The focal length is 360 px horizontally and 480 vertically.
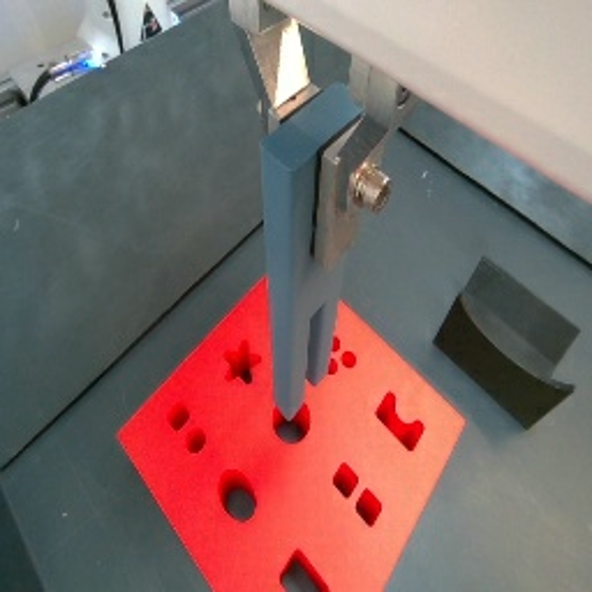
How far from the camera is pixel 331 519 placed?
0.988 ft

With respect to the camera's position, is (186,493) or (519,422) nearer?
(186,493)

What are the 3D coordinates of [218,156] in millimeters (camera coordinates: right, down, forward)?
(-89, -135, 458)

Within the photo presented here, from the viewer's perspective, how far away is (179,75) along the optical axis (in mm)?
416

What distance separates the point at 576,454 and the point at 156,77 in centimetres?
54.9

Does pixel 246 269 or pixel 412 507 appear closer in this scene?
pixel 412 507

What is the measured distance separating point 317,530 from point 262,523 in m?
0.046

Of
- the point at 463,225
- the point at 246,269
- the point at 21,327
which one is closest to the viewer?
the point at 21,327

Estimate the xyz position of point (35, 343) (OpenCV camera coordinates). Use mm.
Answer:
(-254, 34, 360)

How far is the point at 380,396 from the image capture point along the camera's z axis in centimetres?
35.0

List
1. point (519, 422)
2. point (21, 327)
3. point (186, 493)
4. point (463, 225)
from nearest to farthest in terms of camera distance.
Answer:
point (186, 493) → point (21, 327) → point (519, 422) → point (463, 225)

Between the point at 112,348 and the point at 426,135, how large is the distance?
0.522 metres

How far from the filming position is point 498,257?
0.498 m

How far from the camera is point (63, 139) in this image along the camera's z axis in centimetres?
35.2

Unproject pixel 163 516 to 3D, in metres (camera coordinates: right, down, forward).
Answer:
(-0.121, 0.157, 0.344)

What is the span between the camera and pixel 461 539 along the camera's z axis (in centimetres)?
34.2

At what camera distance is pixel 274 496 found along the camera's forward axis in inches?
12.12

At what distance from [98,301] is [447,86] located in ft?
1.314

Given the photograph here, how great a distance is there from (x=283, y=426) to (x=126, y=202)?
251mm

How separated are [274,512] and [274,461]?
0.104 ft

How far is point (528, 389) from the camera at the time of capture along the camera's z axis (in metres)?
0.364

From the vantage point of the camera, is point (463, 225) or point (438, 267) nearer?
point (438, 267)

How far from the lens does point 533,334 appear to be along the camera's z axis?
0.427m
